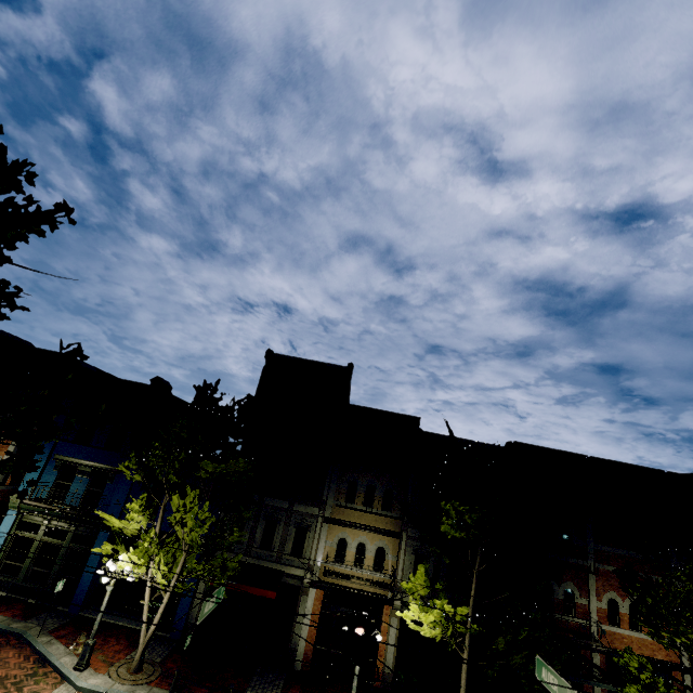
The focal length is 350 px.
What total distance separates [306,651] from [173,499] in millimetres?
9238

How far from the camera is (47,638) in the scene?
13945 millimetres

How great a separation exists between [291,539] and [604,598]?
1546 cm

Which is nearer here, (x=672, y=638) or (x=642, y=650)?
(x=672, y=638)

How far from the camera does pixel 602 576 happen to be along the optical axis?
1706 cm

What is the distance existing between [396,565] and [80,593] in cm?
1513

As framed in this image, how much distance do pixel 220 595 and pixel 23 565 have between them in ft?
50.2

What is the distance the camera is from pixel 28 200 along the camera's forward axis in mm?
2588

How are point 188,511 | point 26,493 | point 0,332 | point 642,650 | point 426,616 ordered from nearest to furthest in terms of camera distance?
point 26,493, point 426,616, point 188,511, point 642,650, point 0,332

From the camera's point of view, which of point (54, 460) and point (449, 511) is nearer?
point (449, 511)

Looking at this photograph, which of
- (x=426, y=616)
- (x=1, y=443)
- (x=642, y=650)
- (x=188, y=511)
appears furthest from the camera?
(x=1, y=443)

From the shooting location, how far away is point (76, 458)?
18719 mm

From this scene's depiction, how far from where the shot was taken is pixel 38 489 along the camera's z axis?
17.1 metres

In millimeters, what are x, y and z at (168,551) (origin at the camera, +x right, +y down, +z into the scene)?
(-7960, 9170, 15484)

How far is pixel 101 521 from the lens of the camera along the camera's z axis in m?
17.3

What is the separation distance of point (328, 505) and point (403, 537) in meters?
4.08

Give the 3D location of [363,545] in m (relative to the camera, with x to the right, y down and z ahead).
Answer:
(0.86, 10.21, 17.80)

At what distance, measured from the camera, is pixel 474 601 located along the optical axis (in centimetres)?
1371

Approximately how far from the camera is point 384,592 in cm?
1691

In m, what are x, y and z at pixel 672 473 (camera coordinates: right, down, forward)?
(17.36, 6.76, 18.42)

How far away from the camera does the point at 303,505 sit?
1812 cm

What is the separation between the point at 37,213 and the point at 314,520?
18450 mm
